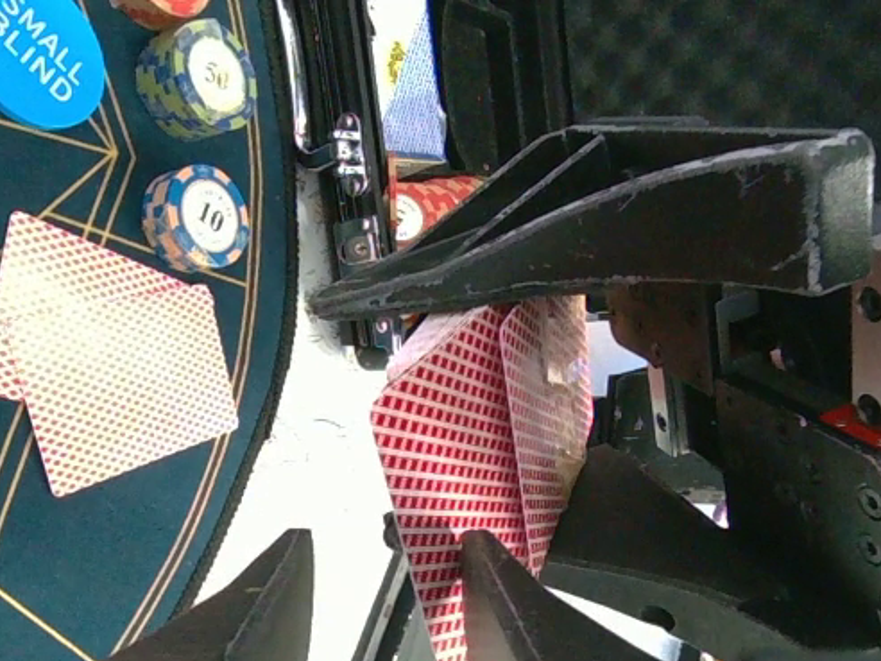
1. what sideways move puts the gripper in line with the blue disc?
Should be 4.9 inches left.
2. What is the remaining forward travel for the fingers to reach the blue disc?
I'd say 7.2 inches.
